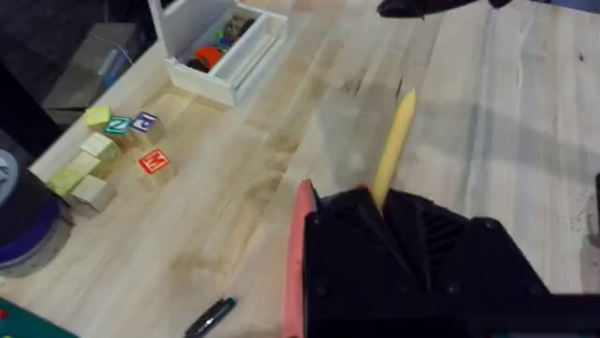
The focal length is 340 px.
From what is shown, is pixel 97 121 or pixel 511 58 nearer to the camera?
pixel 97 121

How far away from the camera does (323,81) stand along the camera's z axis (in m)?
0.541

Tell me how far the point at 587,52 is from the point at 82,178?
0.800 meters

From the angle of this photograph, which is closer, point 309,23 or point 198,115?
point 198,115

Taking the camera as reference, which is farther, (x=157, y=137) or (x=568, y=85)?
(x=568, y=85)

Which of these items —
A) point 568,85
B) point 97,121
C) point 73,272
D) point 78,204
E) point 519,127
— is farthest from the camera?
point 568,85

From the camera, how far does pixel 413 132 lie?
485mm

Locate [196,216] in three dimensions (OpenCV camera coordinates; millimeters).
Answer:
(-122, 53, 413)

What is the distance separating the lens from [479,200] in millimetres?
428

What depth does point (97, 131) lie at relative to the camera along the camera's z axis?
45.8 cm

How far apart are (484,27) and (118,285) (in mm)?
702

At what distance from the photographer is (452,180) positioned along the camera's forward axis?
1.453ft

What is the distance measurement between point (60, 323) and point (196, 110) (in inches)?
12.07

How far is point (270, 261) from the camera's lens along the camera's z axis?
383mm

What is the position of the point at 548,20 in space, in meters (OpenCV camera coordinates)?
(0.465, -0.281, 0.631)

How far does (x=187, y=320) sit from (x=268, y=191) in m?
0.170

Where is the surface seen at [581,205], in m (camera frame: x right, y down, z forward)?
(0.355, 0.041, 0.425)

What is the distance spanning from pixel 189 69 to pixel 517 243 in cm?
48.2

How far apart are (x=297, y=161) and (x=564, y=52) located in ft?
1.675

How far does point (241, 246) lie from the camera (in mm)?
392

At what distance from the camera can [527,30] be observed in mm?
614

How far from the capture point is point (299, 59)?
1.865ft

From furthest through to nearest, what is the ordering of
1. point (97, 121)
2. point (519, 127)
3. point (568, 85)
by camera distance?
point (568, 85) → point (519, 127) → point (97, 121)
